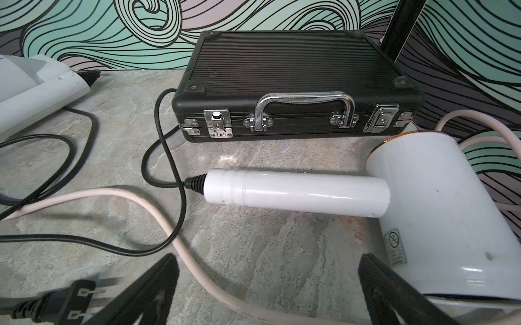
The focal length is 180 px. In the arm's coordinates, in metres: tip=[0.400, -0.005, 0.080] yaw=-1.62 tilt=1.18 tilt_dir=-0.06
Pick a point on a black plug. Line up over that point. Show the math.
Black plug: at (60, 307)
Where the gripper would land: (261, 289)
Offset right in the picture ≈ -0.147 m
Offset up in the picture ≈ -0.013 m
Picture right, in the arm's axes = (cos(yaw), sin(yaw)) = (cos(-1.62), sin(-1.62)) = (-0.049, -0.999)
Picture up, in the arm's axes = (-sin(yaw), cos(yaw)) = (0.999, -0.049)
Move = offset right × picture right + offset up × picture up = -0.147 × (-0.049, -0.999) + (-0.013) × (0.999, -0.049) = (-0.006, 0.147) m
Target = tip + move = (0.400, -0.005) + (-0.006, 0.147) = (0.394, 0.142) m
Length of the move = √((-0.006)² + 0.147²) = 0.147 m
Lined up already (within 0.02 m)? 0.147 ≥ 0.02, so no
